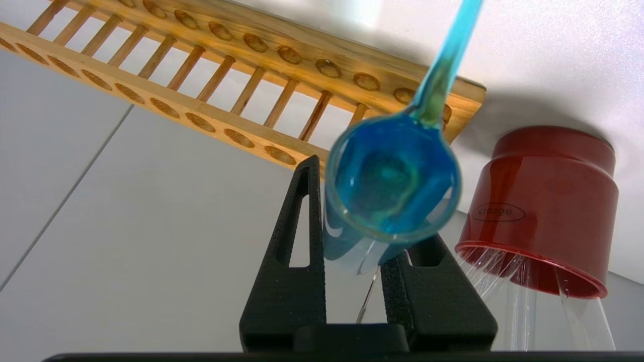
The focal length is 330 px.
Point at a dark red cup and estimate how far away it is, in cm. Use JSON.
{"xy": [540, 211], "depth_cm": 18.4}
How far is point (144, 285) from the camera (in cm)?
38.3
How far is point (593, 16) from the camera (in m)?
0.141
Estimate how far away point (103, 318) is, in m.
0.372
